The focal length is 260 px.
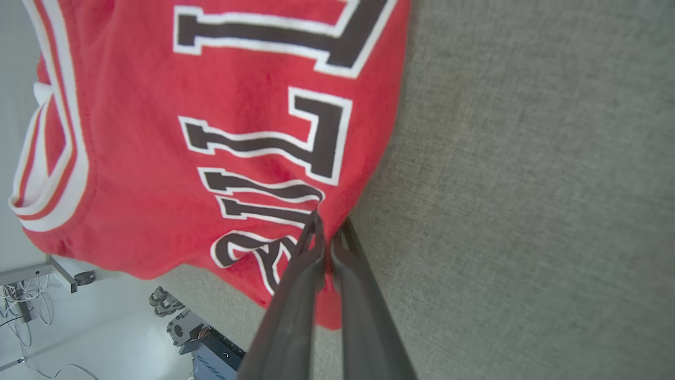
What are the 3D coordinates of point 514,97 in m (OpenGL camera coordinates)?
(0.055, 0.028, -0.080)

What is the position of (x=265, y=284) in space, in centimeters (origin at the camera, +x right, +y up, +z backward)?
(-3.3, -4.4, -12.0)

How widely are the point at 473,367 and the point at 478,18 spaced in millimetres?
124

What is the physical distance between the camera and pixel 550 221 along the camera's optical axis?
80mm

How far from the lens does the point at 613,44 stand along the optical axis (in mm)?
68

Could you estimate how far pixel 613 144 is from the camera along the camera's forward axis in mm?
71

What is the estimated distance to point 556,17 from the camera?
73 millimetres

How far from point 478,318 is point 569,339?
28mm

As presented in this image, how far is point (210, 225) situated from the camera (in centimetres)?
12.5

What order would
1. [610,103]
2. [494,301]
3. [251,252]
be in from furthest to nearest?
[251,252]
[494,301]
[610,103]

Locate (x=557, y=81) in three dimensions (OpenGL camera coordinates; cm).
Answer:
(6.5, 3.2, -7.5)

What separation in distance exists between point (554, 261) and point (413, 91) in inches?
2.84

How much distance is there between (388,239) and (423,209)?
0.75 inches

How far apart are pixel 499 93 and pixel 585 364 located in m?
0.09

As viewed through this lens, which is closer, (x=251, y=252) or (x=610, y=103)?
(x=610, y=103)

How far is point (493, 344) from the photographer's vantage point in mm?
94

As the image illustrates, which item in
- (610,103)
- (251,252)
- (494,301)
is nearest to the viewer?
(610,103)

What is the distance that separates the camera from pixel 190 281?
170 mm

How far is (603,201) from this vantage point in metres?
0.07

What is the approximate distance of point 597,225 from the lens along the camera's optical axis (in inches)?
2.94

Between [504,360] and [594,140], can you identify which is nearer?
[594,140]
